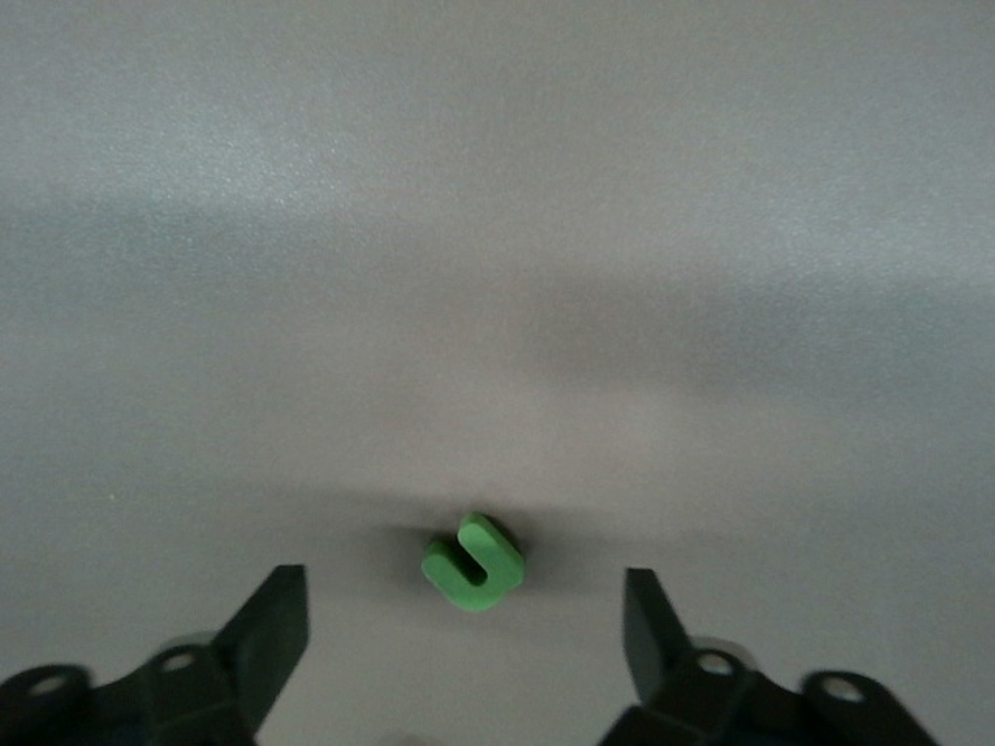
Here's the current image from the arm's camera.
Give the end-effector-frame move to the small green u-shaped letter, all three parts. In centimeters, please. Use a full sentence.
The arm brings its fingertips to the small green u-shaped letter by translating the gripper 0.1 centimetres to the right, 0.1 centimetres up and 1.0 centimetres forward.

